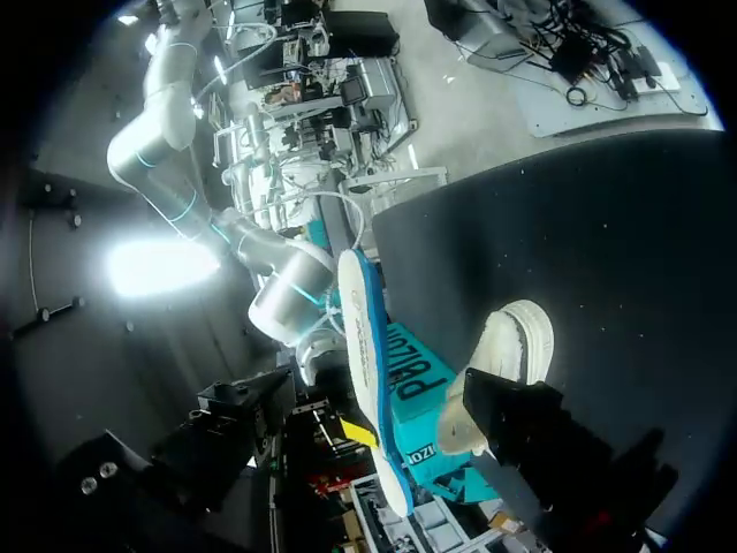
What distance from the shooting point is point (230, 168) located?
3.474ft

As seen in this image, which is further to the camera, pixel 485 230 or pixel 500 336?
pixel 485 230

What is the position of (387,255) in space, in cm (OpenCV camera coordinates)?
(1.7, -9.0, 68.9)

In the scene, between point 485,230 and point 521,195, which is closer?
point 521,195

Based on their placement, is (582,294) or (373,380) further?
(582,294)

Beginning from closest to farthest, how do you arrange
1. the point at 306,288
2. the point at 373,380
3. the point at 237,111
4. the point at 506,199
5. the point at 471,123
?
the point at 373,380, the point at 506,199, the point at 306,288, the point at 471,123, the point at 237,111

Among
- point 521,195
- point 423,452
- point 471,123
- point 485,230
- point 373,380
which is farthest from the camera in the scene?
point 471,123

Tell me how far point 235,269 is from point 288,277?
517.3cm

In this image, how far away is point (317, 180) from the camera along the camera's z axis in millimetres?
4779

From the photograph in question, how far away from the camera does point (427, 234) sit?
425 millimetres

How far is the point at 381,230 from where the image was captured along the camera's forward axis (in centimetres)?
66.5

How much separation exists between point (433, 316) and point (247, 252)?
0.402 m

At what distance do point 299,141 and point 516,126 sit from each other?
318.0 cm

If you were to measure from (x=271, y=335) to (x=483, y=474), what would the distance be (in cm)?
60.3

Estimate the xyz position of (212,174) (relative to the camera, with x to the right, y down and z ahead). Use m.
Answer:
(-3.541, -2.357, 3.778)

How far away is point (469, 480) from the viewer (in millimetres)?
1065

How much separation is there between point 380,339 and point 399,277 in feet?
1.736

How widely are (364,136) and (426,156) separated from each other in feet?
4.181

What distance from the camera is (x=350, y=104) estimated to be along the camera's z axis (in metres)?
1.420

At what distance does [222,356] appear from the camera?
3357 mm

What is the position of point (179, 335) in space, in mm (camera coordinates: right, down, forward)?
(-2576, 620, 2252)

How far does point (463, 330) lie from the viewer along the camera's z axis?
40.3 cm

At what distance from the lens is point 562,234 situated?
0.171 metres
